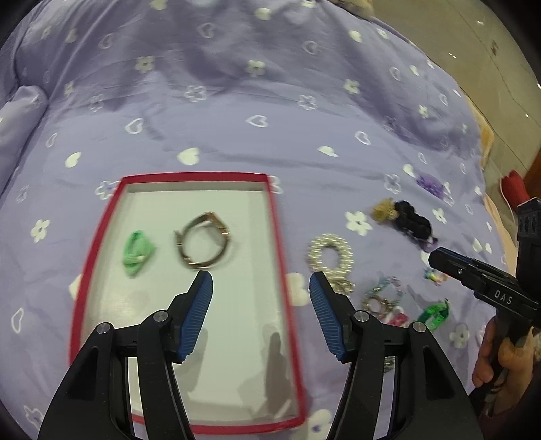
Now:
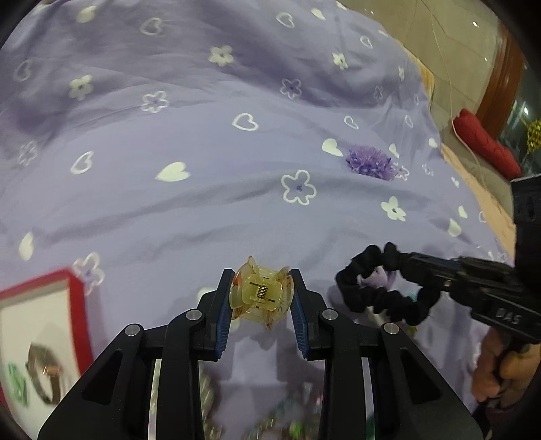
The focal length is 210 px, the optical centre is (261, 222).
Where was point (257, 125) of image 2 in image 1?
[369, 141]
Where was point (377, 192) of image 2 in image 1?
[432, 203]
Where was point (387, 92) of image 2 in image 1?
[450, 142]
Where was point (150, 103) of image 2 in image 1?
[304, 102]
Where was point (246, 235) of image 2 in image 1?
[368, 196]
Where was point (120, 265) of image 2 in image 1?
[298, 187]
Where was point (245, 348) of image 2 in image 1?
[368, 246]
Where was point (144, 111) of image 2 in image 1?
[300, 106]
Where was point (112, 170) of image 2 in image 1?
[284, 134]
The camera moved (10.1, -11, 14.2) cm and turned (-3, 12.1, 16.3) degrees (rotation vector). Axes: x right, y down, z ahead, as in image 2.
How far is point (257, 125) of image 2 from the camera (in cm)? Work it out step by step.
Match in image 1: (369, 141)
Lens distortion: too large to triangulate
Depth: about 29.2 cm
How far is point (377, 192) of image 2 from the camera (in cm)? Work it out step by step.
Match in image 1: (432, 203)
Lens distortion: too large to triangulate
Depth: about 25.1 cm
